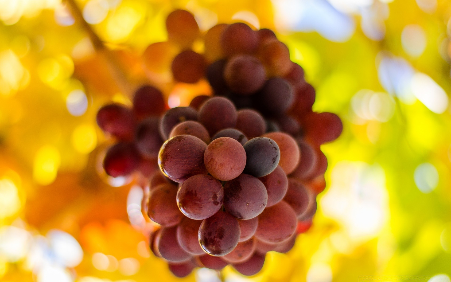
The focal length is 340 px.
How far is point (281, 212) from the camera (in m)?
0.15
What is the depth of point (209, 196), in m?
0.12
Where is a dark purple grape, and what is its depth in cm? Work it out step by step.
Position in the image: (182, 157)
Opposite edges: (161, 170), (205, 143)
Span in pixels = √((205 - 161)² + (170 - 143)²) = 52 px
True span ≈ 1.9 cm
Depth = focal length × true span / span in pixels = 340 × 1.9 / 52 = 12.4 cm
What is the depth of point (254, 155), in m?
0.13
